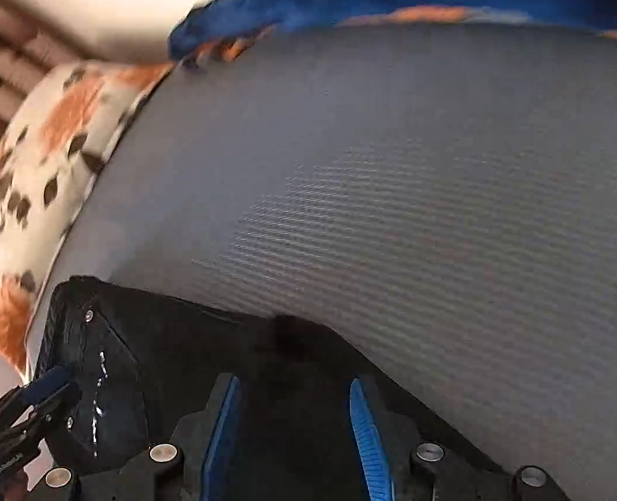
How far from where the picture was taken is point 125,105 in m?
0.524

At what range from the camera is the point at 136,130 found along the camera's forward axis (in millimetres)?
513

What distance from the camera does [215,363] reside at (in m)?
0.198

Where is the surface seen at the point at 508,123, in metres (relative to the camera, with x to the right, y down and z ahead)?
(0.114, -0.075, 0.175)

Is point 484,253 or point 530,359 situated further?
point 484,253

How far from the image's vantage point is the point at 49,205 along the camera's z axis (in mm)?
494

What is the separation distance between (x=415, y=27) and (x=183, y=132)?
281 mm

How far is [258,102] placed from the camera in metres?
0.328

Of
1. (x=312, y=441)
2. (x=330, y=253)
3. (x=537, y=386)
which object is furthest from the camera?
(x=330, y=253)

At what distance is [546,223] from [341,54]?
0.232m

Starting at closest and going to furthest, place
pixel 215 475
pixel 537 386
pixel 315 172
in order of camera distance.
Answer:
pixel 215 475
pixel 537 386
pixel 315 172

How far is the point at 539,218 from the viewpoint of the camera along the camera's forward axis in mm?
147

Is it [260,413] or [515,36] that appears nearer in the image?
[260,413]

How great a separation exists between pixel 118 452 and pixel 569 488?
0.917 feet

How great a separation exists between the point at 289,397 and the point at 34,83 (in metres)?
1.003

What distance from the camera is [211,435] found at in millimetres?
77

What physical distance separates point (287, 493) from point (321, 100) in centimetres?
27.2

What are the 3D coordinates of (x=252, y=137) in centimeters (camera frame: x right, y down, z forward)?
(-4.8, -10.0, 30.4)

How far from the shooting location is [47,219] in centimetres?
49.3

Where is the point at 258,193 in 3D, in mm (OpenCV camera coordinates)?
(-37, -43, 265)

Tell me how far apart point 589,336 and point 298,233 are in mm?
173

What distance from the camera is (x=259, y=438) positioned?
0.545ft

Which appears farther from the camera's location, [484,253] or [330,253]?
[330,253]
